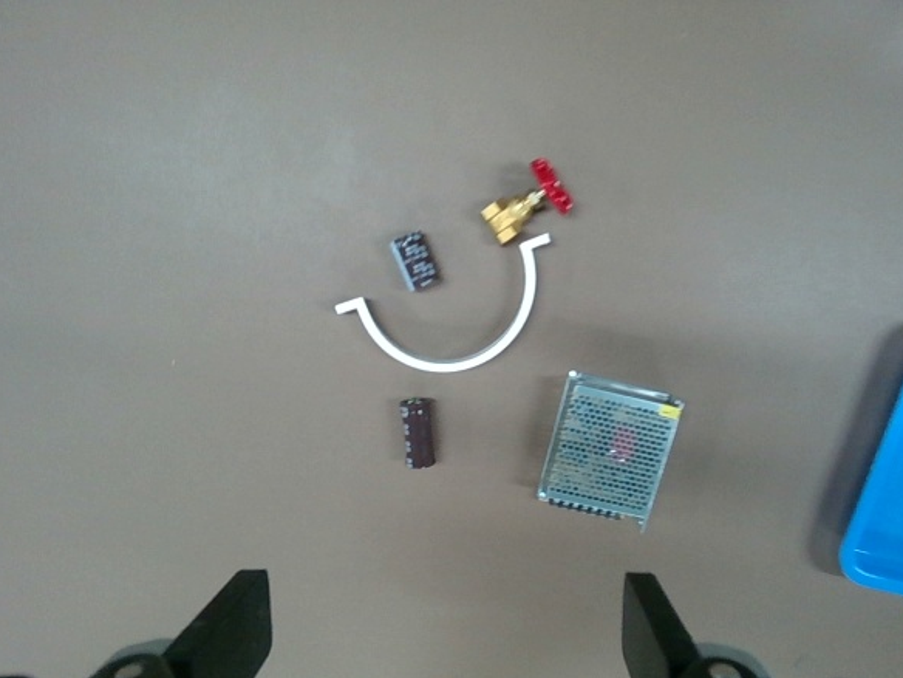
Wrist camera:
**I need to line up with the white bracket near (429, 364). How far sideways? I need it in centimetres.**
Left by 4.0cm

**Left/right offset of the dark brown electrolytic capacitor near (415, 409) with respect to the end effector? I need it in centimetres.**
Left by 5.4cm

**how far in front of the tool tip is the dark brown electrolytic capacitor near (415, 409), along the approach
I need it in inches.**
Approximately 15.3in

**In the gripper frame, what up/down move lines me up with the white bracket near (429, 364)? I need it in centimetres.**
Up by 4.1cm

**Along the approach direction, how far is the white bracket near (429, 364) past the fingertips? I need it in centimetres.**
Approximately 38.1cm

